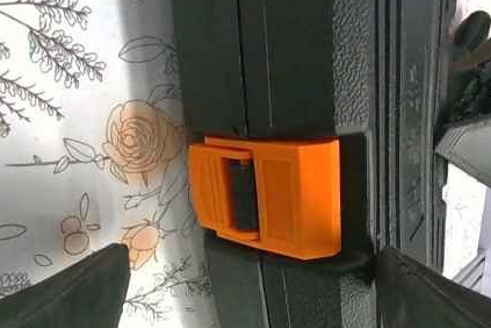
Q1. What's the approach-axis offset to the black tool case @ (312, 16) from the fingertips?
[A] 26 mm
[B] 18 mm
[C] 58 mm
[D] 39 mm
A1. D

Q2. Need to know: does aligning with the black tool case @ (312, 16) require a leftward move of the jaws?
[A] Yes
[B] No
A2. B

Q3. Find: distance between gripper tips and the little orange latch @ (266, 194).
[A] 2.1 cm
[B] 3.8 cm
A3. A

